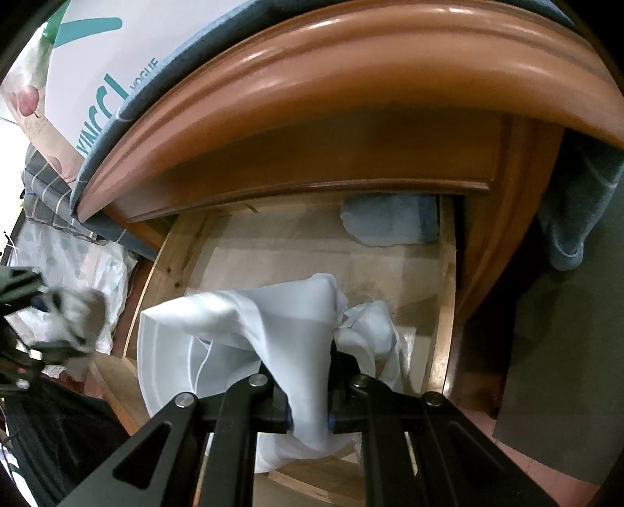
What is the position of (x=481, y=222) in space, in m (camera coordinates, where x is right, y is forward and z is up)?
(0.100, 0.111, 0.027)

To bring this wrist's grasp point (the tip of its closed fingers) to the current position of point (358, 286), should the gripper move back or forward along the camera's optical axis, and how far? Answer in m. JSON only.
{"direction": "forward", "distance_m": 0.111}

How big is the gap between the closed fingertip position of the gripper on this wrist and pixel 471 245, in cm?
12.1

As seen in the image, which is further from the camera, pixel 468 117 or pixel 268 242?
pixel 268 242

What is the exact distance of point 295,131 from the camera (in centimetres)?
8.9

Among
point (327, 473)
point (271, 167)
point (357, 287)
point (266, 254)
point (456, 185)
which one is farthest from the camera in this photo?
point (266, 254)

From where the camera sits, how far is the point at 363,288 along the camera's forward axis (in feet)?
0.775

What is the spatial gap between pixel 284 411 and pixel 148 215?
0.251 meters

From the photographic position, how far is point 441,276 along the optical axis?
0.151 meters

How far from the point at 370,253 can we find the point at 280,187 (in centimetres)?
14.6

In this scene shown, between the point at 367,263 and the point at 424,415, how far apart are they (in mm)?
194

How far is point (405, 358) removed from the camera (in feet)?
0.619

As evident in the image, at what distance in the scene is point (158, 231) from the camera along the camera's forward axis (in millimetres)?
311

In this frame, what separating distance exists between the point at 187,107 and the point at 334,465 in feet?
0.852

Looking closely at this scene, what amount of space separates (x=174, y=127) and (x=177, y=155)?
1.2 centimetres

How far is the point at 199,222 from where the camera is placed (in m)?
0.364

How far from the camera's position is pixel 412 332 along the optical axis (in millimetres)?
197

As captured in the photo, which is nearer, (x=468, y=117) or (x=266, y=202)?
(x=468, y=117)

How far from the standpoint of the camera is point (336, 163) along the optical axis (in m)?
0.104

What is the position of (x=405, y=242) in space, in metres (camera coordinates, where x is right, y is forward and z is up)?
(0.100, 0.231, 0.028)

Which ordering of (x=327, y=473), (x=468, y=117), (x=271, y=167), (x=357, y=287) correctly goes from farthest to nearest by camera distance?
(x=357, y=287), (x=327, y=473), (x=271, y=167), (x=468, y=117)

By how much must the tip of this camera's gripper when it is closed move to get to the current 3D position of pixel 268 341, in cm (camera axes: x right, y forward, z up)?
(-1.6, -4.2, 0.9)

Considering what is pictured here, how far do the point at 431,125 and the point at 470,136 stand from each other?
0.053 ft

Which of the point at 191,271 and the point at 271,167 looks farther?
the point at 191,271

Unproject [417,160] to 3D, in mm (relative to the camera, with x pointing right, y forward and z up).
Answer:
(46, 87, 47)

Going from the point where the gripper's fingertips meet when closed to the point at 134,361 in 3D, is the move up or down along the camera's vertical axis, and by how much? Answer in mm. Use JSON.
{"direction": "down", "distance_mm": 92}

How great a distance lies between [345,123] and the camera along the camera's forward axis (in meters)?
0.080
